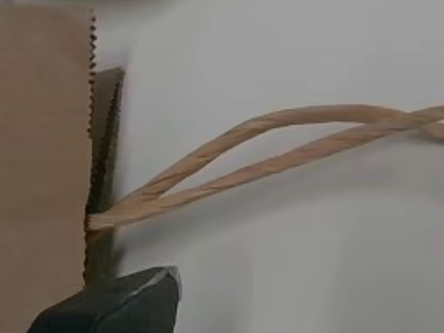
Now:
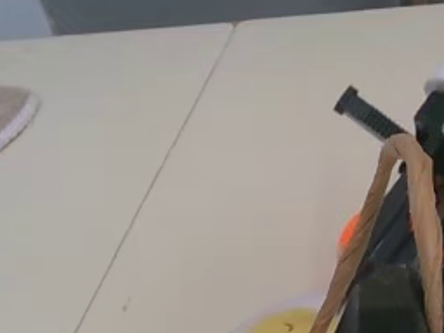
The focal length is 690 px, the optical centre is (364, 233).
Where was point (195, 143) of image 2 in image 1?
out of view
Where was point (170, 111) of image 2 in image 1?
out of view
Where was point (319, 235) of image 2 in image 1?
out of view
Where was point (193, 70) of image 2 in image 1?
out of view
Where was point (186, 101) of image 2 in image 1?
out of view
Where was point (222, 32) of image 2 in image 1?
out of view
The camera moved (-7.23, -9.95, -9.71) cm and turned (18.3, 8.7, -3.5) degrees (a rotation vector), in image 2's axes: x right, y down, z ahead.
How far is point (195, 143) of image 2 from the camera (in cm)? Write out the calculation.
In image 1: out of view, so can't triangulate
Estimated depth: about 49.9 cm
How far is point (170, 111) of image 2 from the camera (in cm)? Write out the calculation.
In image 1: out of view, so can't triangulate
Estimated depth: about 54.3 cm
